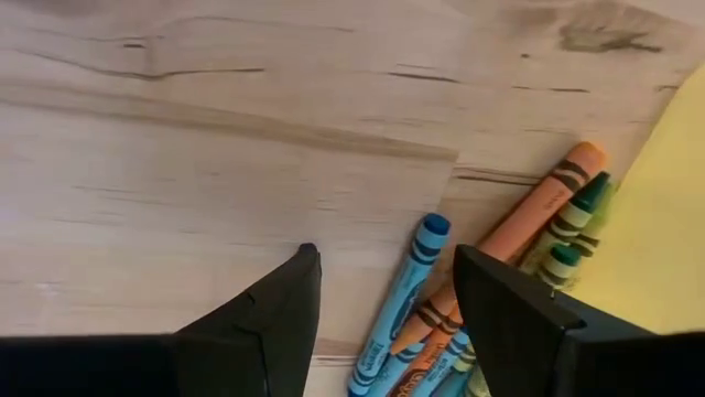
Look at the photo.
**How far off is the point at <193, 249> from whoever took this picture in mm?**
104 millimeters

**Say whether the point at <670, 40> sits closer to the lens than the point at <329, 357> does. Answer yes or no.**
Yes

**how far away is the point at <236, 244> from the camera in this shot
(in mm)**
106 millimeters

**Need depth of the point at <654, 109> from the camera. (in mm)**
105 millimeters

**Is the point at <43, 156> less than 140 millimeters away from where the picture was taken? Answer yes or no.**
Yes

